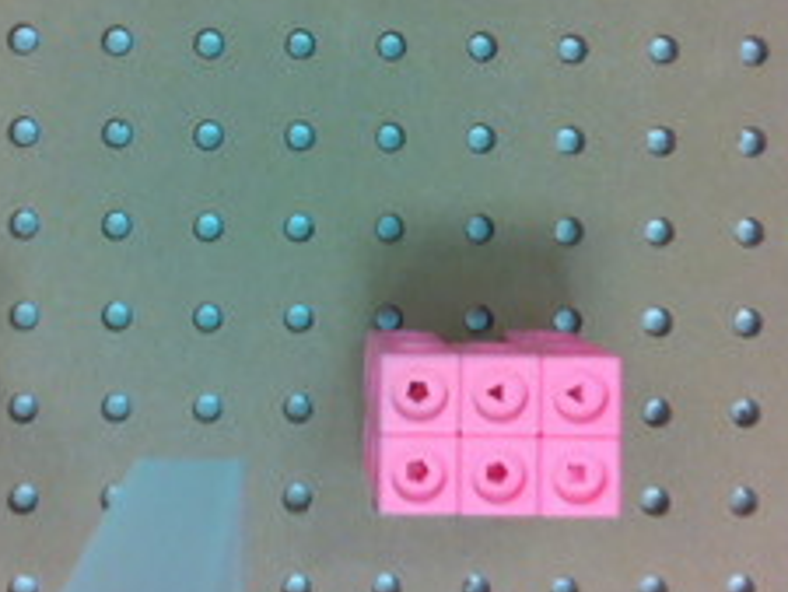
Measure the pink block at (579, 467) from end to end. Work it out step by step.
Real size ≈ 1.8 cm
Endpoints: (579, 439), (579, 516)
Size in pixels = 516 − 439 = 77 px
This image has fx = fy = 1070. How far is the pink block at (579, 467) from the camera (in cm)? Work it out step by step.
Distance = focal length × real size ÷ size in pixels = 1070 × 1.8 ÷ 77 = 25.0 cm
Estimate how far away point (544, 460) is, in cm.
24.8
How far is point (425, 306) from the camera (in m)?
0.28
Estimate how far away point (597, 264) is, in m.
0.29
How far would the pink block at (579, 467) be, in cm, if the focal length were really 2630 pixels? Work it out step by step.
Distance = focal length × real size ÷ size in pixels = 2630 × 1.8 ÷ 77 = 61.5 cm
